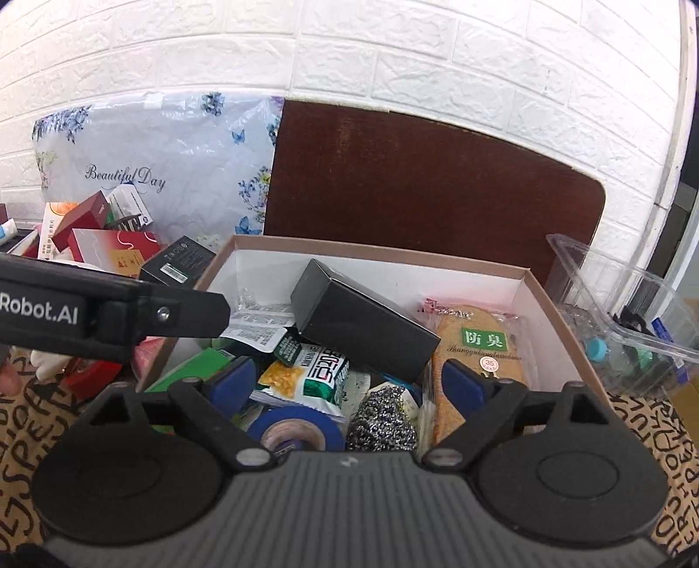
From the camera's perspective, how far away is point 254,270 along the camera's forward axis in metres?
0.304

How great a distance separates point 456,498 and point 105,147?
547mm

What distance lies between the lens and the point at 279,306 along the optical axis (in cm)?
30.7

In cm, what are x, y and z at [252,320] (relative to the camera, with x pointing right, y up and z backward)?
(-8.0, -2.7, -25.5)

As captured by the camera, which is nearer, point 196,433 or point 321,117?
point 196,433

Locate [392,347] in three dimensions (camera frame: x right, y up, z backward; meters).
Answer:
(0.030, -0.044, -0.230)

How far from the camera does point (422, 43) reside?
323mm

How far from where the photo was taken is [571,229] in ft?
1.332

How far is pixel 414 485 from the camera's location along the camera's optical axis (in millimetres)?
49

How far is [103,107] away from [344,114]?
0.359m

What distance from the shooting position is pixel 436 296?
1.046ft

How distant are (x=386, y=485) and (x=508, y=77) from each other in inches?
18.94

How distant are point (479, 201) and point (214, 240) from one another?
370mm

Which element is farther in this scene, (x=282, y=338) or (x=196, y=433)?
(x=282, y=338)

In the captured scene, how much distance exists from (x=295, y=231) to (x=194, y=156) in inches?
6.84

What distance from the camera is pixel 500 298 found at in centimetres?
31.6

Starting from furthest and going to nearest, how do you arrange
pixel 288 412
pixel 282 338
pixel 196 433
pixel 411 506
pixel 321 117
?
pixel 321 117 > pixel 282 338 > pixel 288 412 > pixel 196 433 > pixel 411 506

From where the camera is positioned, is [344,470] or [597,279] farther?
[597,279]

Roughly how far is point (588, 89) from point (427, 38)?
0.884 ft

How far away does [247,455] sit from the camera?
0.184 ft

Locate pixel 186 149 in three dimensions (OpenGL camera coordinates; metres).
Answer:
(-0.217, 0.180, -0.362)

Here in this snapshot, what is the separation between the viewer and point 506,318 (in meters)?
0.287

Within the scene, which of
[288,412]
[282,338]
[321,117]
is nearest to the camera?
[288,412]
